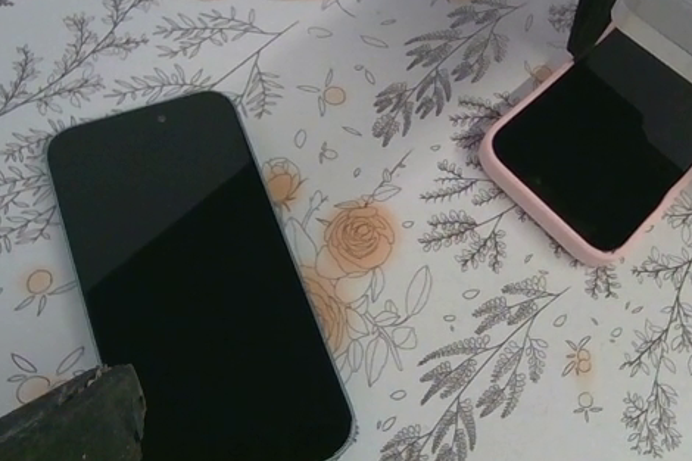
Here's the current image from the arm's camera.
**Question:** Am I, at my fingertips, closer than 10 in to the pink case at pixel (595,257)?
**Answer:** Yes

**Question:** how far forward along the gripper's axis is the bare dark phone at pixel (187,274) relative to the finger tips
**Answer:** About 11.5 cm.

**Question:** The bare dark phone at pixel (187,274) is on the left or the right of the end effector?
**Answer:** left

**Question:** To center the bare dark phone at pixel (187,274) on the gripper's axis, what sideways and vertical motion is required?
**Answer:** 8.8 cm to the left; 5.5 cm down.

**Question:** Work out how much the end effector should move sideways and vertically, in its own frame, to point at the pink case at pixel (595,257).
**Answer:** 6.4 cm to the right; 6.7 cm down.

